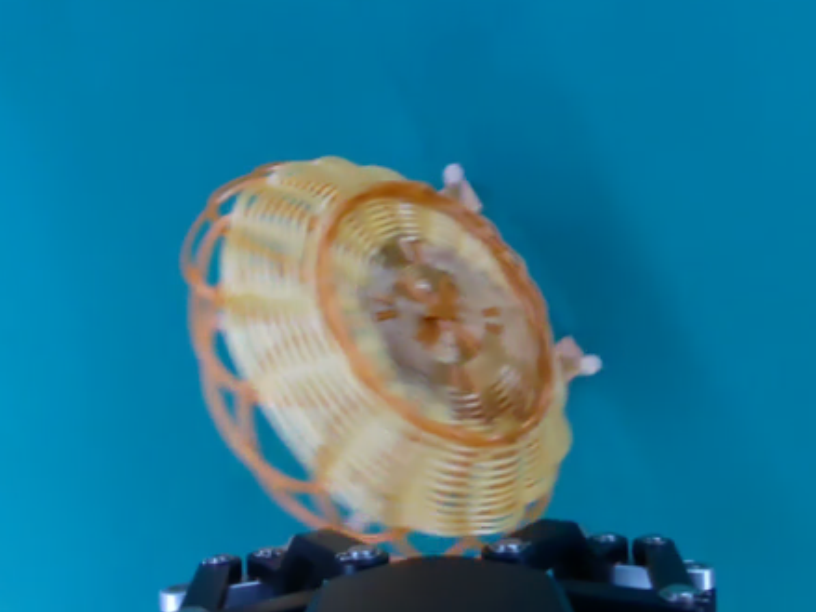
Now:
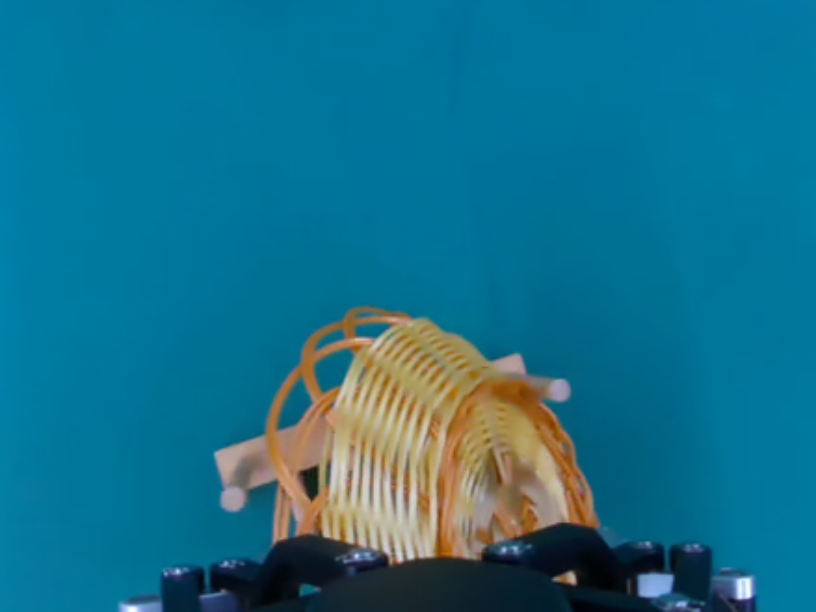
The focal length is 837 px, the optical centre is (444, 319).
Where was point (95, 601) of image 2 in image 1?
[179, 466]
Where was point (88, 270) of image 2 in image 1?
[101, 218]
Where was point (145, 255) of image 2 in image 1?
[139, 193]
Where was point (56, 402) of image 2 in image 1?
[108, 324]
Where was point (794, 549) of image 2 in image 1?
[765, 283]
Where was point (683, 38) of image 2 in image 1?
out of view
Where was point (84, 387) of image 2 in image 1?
[125, 307]
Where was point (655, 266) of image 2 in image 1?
[562, 71]
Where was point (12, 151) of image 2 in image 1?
[21, 145]
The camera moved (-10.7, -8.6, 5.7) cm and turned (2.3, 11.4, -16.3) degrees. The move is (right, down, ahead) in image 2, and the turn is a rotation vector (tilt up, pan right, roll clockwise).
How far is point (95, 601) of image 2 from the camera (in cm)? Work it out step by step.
In image 1: (179, 466)
Lens distortion: small
With the camera's turn undone = (179, 466) rotated by (-2.3, -11.4, 16.3) degrees = (-60, 402)
Parallax in y = 402 − 601 = -199 px
Pixels from centre = 402 − 319 = 83 px
Depth = (focal length × move down − pixels from centre × move ahead) ÷ parallax = (837 × (-8.6) − 83 × 5.7) ÷ (-199) = (-7198.2 − 473.1) ÷ (-199) = -7671.3 ÷ (-199) = 38.5 cm
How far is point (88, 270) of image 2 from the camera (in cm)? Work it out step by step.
In image 1: (101, 218)
Lens distortion: small
With the camera's turn undone = (101, 218) rotated by (-2.3, -11.4, 16.3) degrees = (-64, 116)
Parallax in y = 116 − 270 = -154 px
Pixels from centre = 116 − 319 = -203 px
Depth = (focal length × move down − pixels from centre × move ahead) ÷ parallax = (837 × (-8.6) − (-203) × 5.7) ÷ (-154) = (-7198.2 − (-1157.1)) ÷ (-154) = -6041.1 ÷ (-154) = 39.2 cm
